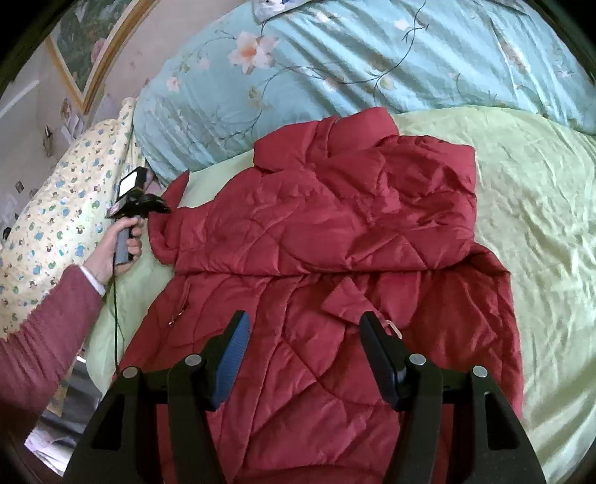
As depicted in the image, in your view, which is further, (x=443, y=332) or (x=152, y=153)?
(x=152, y=153)

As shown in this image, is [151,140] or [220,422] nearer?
[220,422]

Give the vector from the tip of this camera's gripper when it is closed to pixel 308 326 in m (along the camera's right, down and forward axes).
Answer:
(0.005, 0.030, 0.074)

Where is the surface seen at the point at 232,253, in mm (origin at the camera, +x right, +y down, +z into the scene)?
(-86, 0, 275)

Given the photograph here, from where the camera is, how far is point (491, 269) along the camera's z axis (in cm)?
14.5

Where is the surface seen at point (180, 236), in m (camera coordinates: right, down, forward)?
(-0.213, -0.031, 0.362)

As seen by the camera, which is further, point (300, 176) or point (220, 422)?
point (300, 176)

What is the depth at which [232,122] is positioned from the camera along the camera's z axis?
46.4 centimetres

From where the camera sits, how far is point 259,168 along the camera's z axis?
15.68 inches

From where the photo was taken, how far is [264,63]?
0.335 m

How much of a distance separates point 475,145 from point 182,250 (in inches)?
20.12

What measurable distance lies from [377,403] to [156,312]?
1.100 ft

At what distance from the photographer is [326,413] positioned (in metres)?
0.143

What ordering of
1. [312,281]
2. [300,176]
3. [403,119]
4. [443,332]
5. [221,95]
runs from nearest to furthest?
[443,332] → [312,281] → [300,176] → [403,119] → [221,95]

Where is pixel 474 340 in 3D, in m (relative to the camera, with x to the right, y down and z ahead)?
(0.123, 0.061, 0.120)

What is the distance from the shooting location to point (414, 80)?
0.958 feet

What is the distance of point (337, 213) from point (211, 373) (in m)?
0.213

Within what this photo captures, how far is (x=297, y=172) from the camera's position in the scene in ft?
0.978

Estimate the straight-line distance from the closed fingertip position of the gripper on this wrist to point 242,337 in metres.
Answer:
0.040

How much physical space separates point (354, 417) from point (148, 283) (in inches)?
18.84

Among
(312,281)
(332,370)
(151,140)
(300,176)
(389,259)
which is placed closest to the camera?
(332,370)

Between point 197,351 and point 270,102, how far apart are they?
47.4cm

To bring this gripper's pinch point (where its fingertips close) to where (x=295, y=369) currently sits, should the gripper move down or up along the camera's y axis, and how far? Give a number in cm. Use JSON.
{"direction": "down", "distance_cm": 6.3}

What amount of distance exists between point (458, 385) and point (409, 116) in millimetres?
438

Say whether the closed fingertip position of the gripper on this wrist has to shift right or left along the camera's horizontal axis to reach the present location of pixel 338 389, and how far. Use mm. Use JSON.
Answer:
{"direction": "right", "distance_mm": 27}

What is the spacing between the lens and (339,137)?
326 mm

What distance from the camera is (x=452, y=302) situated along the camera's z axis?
0.154 meters
